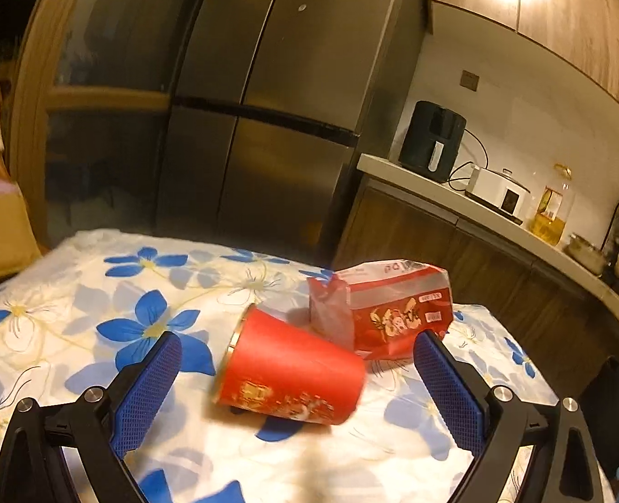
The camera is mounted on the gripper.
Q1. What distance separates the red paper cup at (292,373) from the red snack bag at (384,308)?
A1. I'd say 4.9 in.

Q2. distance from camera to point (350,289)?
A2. Depth: 9.3 in.

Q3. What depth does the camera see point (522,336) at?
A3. 29.0 in, roughly.

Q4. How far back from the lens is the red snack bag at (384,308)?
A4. Around 9.6 in.

